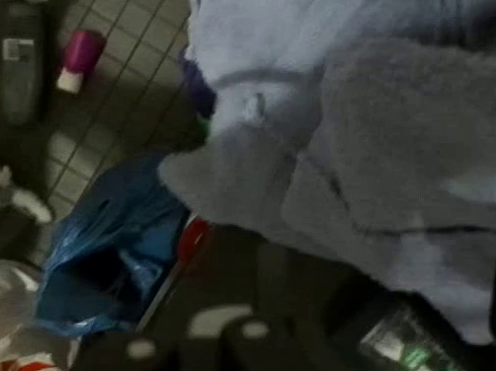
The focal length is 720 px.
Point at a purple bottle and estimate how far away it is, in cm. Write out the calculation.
Pixel: (83, 56)
Edge pixels: (65, 91), (93, 30)
Apparent size = √((93 - 65)² + (91 - 30)²) = 67 px
True size ≈ 11.6 cm
Depth = focal length × true size / apparent size = 720 × 11.6 / 67 = 124.7 cm
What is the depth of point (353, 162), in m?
0.265
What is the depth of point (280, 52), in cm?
36.2
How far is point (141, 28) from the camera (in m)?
1.294
